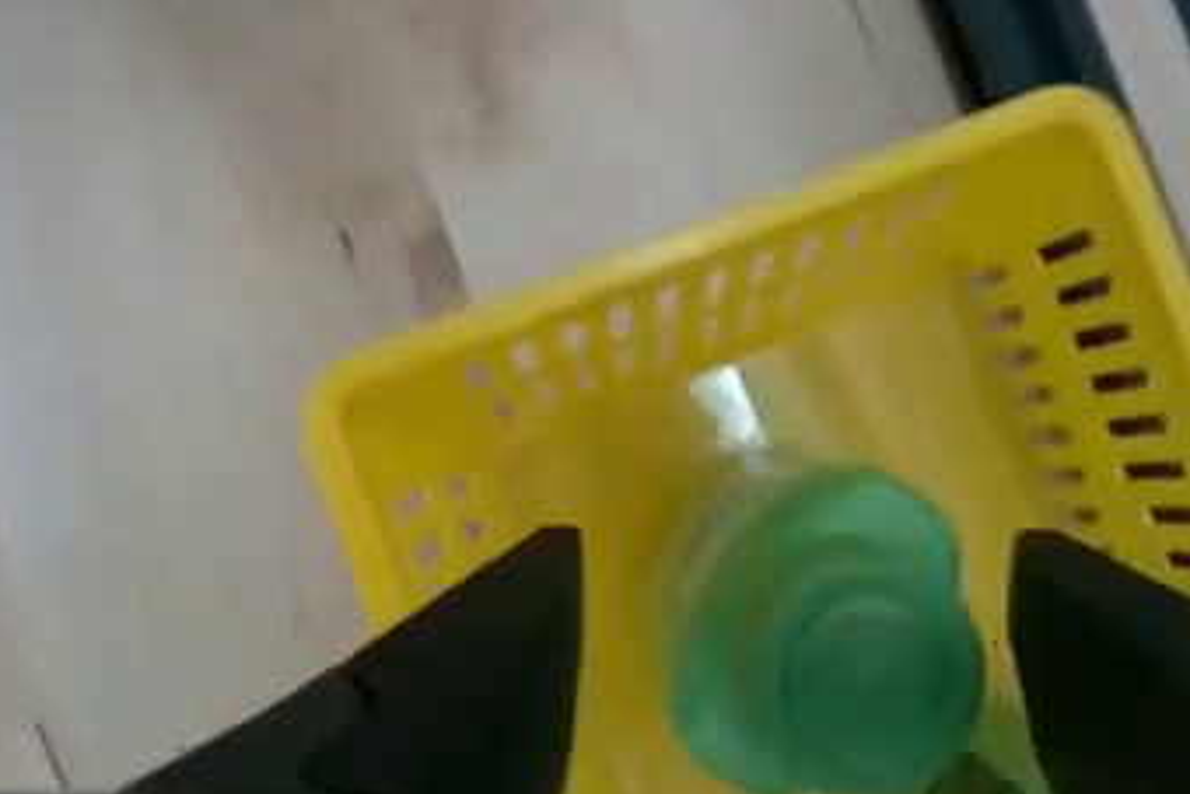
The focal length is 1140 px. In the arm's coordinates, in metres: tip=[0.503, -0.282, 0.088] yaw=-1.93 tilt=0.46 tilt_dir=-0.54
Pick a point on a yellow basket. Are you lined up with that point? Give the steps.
Yellow basket: at (936, 320)
Going straight down, the gripper lands at: (798, 572)
Error right in the picture ≈ 0.040 m
Error up in the picture ≈ 0.038 m
Picture right, in the arm's axes = (cos(yaw), sin(yaw)) = (cos(-1.93), sin(-1.93)) = (-0.352, -0.936)
Picture up, in the arm's axes = (-sin(yaw), cos(yaw)) = (0.936, -0.352)
Move = error right × picture right + error up × picture up = 0.040 × (-0.352, -0.936) + 0.038 × (0.936, -0.352) = (0.021, -0.051) m
New position = tip + move = (0.503, -0.282) + (0.021, -0.051) = (0.524, -0.333) m
Length of the move = √(0.021² + (-0.051)²) = 0.055 m
Lined up (within 0.02 m)? 0.055 ≥ 0.02, so no
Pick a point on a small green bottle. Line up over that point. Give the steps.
Small green bottle: at (824, 655)
Going straight down, the gripper lands at: (798, 572)
Error right in the picture ≈ 0.001 m
Error up in the picture ≈ -0.007 m
Picture right, in the arm's axes = (cos(yaw), sin(yaw)) = (cos(-1.93), sin(-1.93)) = (-0.352, -0.936)
Picture up, in the arm's axes = (-sin(yaw), cos(yaw)) = (0.936, -0.352)
Move = error right × picture right + error up × picture up = 0.001 × (-0.352, -0.936) + (-0.007) × (0.936, -0.352) = (-0.007, 0.002) m
New position = tip + move = (0.503, -0.282) + (-0.007, 0.002) = (0.496, -0.280) m
Length of the move = √((-0.007)² + 0.002²) = 0.007 m
Lined up already (within 0.02 m)? 0.007 < 0.02, so yes
